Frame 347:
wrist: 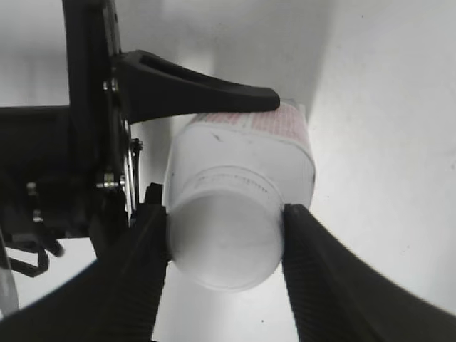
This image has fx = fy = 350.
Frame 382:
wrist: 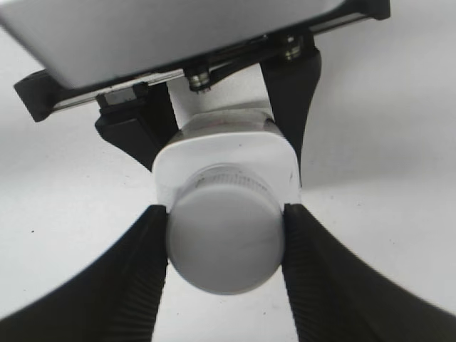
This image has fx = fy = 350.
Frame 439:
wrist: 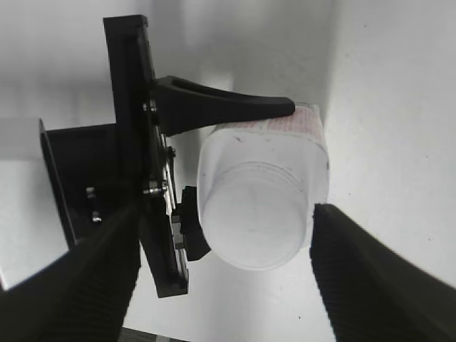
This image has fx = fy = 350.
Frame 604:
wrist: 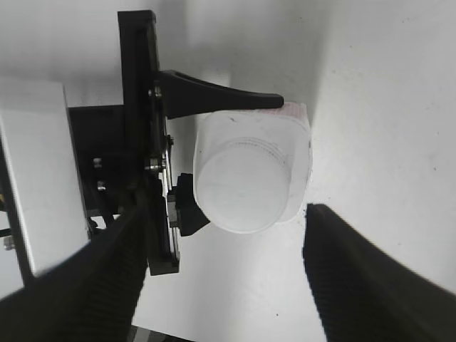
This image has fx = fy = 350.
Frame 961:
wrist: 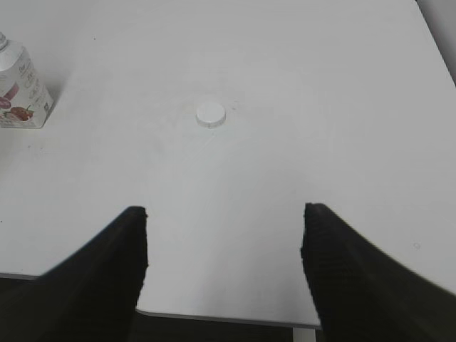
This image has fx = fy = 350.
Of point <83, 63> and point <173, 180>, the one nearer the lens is point <173, 180>.
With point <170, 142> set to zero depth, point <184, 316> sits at -0.120 metres.
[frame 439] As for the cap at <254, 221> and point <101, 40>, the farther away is point <101, 40>.
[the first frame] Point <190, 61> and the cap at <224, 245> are 0.139 metres apart.
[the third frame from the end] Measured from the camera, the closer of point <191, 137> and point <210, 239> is point <210, 239>.
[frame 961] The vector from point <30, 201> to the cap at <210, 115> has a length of 0.234 metres.
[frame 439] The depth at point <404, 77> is 0.214 metres.
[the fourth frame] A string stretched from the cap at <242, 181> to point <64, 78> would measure 0.213 metres.
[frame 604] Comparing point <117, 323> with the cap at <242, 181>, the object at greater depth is the cap at <242, 181>.
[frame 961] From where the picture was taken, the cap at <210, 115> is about 0.465 metres away.
